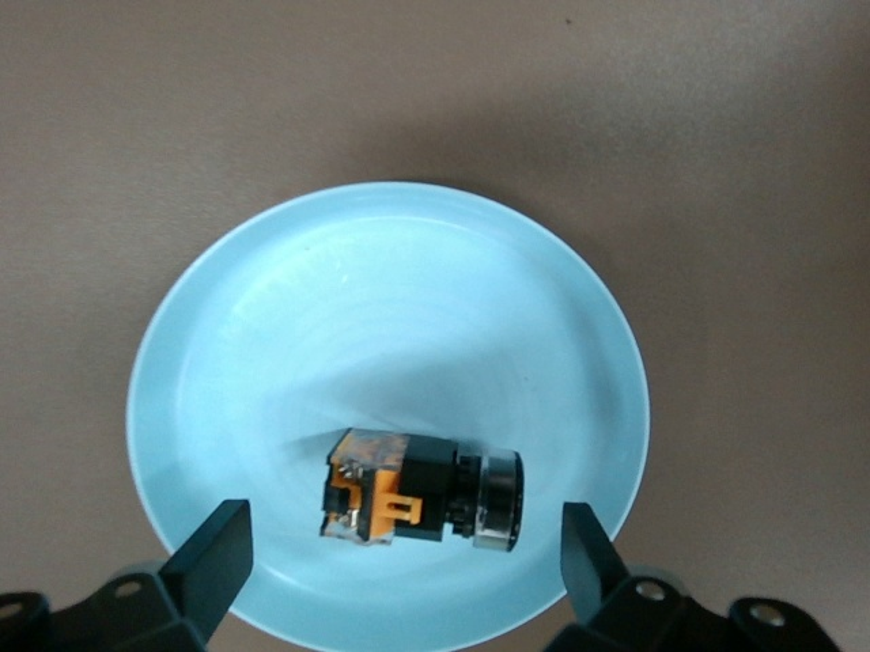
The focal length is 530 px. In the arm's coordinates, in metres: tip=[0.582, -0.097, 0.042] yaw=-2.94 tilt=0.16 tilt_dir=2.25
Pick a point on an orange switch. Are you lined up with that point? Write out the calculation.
Orange switch: at (422, 489)
Spot straight below the gripper: (405, 517)
Error right in the image ≈ 0.006 m
Error up in the image ≈ 0.009 m
Image right, in the arm's axes = (cos(yaw), sin(yaw)) = (cos(-2.94), sin(-2.94)) = (-0.980, -0.200)
Image up, in the arm's axes = (-sin(yaw), cos(yaw)) = (0.200, -0.980)
Move = error right × image right + error up × image up = 0.006 × (-0.980, -0.200) + 0.009 × (0.200, -0.980) = (-0.004, -0.010) m
Goal = tip + move = (0.582, -0.097) + (-0.004, -0.010) = (0.578, -0.107) m
Distance to move = √((-0.004)² + (-0.010)²) = 0.011 m
Lined up (within 0.02 m)? 0.011 < 0.02, so yes
